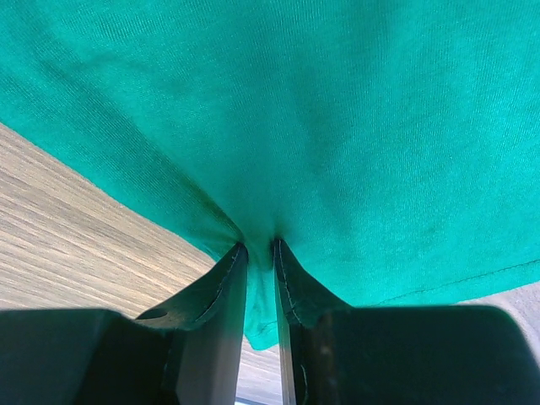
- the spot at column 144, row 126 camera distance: 4.4 inches
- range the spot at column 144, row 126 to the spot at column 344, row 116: 2.7 inches
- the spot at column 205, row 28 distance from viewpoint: 3.6 inches
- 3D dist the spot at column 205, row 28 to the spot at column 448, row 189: 4.5 inches
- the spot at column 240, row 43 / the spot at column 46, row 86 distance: 2.3 inches
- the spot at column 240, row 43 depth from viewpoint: 3.7 inches
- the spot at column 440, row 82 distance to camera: 4.2 inches
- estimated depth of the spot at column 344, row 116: 4.5 inches
